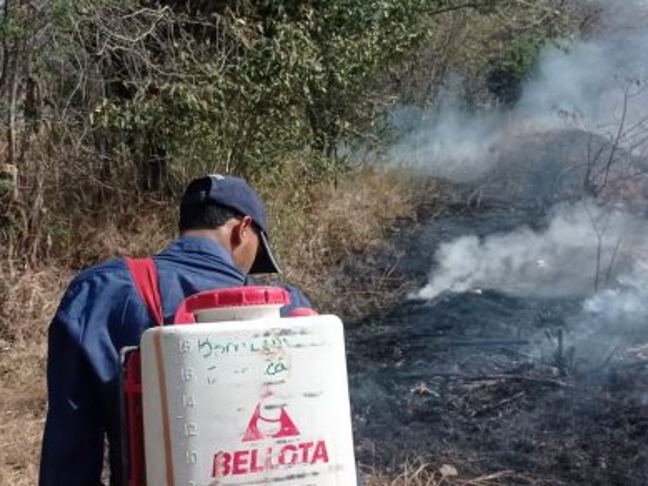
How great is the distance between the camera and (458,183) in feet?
44.1

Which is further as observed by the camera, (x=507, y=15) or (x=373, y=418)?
(x=507, y=15)

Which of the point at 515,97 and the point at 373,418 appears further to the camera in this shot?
the point at 515,97

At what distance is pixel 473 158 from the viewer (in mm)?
14938

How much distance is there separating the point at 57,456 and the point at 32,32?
17.0ft

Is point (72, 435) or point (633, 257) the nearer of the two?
point (72, 435)

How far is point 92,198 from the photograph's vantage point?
25.5ft

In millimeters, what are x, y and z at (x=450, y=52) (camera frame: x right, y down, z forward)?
(2124, -3233, 15176)

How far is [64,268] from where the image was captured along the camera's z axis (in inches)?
285

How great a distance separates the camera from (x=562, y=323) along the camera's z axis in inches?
289

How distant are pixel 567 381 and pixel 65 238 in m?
4.24

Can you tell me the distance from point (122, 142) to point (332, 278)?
7.90 feet

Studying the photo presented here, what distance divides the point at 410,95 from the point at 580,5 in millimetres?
8698

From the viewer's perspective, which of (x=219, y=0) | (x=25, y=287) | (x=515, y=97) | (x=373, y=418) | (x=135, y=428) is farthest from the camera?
(x=515, y=97)

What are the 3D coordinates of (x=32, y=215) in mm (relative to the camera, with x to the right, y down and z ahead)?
(-2334, -224, 6777)

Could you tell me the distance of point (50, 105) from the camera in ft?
22.4

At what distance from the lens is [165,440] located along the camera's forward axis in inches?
54.6

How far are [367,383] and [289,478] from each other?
447 cm

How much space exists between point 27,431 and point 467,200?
8.67 m

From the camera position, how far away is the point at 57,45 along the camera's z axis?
651 cm

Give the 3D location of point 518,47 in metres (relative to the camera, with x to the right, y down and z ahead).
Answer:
(3.66, -3.71, 17.10)

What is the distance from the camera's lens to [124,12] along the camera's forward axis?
695 cm

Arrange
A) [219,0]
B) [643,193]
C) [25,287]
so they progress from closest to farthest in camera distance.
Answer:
[25,287], [219,0], [643,193]
